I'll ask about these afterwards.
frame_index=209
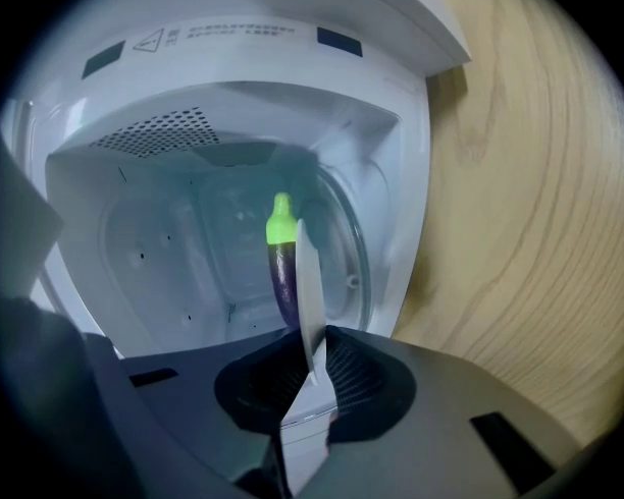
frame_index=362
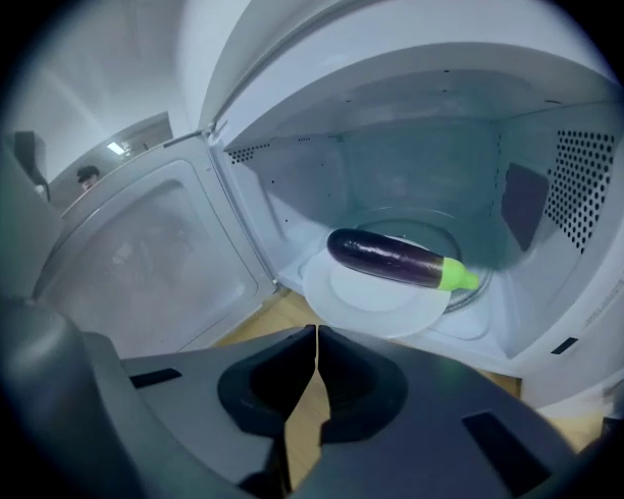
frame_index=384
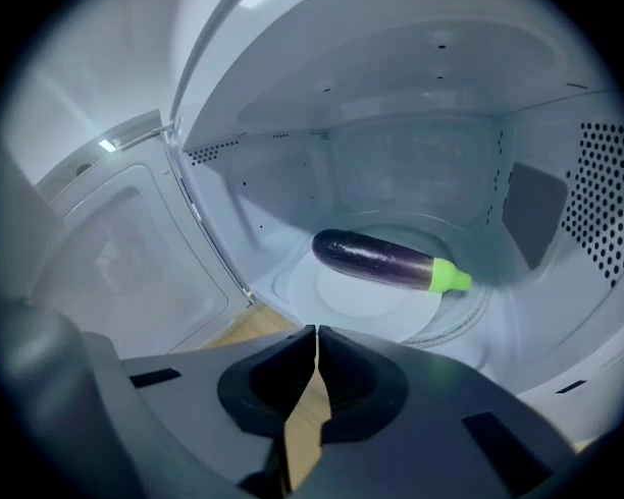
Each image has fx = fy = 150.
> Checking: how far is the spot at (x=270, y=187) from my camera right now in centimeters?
21.2 centimetres
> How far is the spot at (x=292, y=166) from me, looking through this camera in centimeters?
22.9 centimetres
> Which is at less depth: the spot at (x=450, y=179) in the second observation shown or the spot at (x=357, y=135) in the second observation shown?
the spot at (x=450, y=179) in the second observation shown
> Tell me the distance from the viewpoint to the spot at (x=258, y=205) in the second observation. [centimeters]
18.9 centimetres
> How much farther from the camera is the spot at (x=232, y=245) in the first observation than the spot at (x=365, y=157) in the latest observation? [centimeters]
4.2 centimetres
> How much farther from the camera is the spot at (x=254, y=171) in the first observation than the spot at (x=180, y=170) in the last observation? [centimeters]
11.8 centimetres
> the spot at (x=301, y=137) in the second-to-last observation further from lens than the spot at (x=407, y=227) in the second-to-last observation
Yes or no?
no
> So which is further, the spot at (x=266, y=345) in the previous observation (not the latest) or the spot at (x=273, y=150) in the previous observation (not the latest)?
the spot at (x=273, y=150) in the previous observation (not the latest)
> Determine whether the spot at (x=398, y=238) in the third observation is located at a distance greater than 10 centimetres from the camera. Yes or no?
yes
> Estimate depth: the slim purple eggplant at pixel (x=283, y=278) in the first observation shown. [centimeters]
11.6 centimetres
